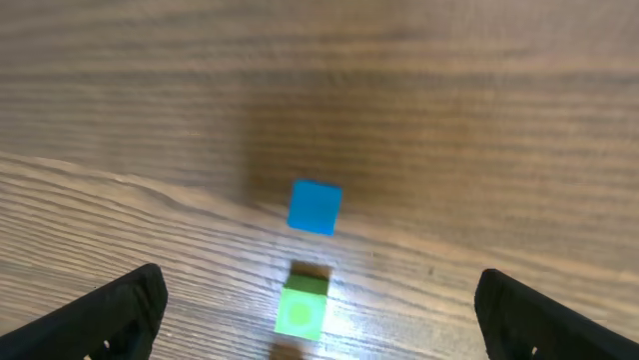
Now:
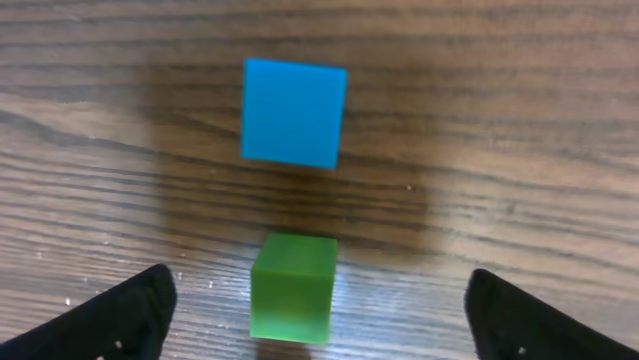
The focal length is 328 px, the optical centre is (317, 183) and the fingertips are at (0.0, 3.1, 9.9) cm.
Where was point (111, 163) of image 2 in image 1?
[203, 223]
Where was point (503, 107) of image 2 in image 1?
[424, 215]
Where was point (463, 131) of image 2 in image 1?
[403, 225]
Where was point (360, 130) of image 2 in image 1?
[347, 219]
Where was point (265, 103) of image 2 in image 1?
[302, 202]
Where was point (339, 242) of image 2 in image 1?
[331, 283]
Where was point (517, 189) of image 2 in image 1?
[433, 260]
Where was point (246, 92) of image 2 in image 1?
[293, 195]
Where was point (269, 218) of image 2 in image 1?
[290, 265]
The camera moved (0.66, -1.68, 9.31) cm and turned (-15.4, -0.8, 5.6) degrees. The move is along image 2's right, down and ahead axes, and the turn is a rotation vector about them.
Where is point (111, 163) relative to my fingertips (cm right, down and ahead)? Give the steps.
Match in image 1: (203, 223)
Lens distortion: small
Without the rotation = (203, 223) rotated by (15.4, 0.8, -5.6) degrees = (208, 145)
Shift in x = 208 - 111 = 97 px
Pixels from centre = 208 - 317 = -109 px
Depth = (focal length * move right - pixels from centre * move ahead) / shift = (328 * 0.66 - (-109) * 9.31) / 97 = (216.48 - (-1014.79)) / 97 = 1231.27 / 97 = 12.7 cm
Right of the camera = (x - centre x) * depth / focal length = (111 - 317) * 12.7 / 328 = -8.0 cm
Down from the camera = (y - centre y) * depth / focal length = (163 - 183) * 12.7 / 328 = -0.8 cm
Offset = (right, down, depth) - fingertips = (-8.0, -0.8, 12.7) - (0.0, 3.1, 9.9) = (-8.0, -3.9, 2.8) cm
Between the fingers? no
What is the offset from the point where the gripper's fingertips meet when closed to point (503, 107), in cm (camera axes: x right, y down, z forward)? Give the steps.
Match in image 1: (424, 215)
Lens distortion: small
Without the rotation = (424, 215) rotated by (15.4, 0.8, -5.6) degrees = (429, 115)
Shift in x = 429 - 503 = -74 px
Pixels from centre = 429 - 317 = 112 px
Depth = (focal length * move right - pixels from centre * move ahead) / shift = (328 * 0.66 - 112 * 9.31) / (-74) = (216.48 - 1042.72) / (-74) = -826.24 / (-74) = 11.2 cm
Right of the camera = (x - centre x) * depth / focal length = (503 - 317) * 11.2 / 328 = 6.4 cm
Down from the camera = (y - centre y) * depth / focal length = (107 - 183) * 11.2 / 328 = -2.6 cm
Offset = (right, down, depth) - fingertips = (6.4, -2.6, 11.2) - (0.0, 3.1, 9.9) = (6.4, -5.7, 1.3) cm
Between the fingers? no
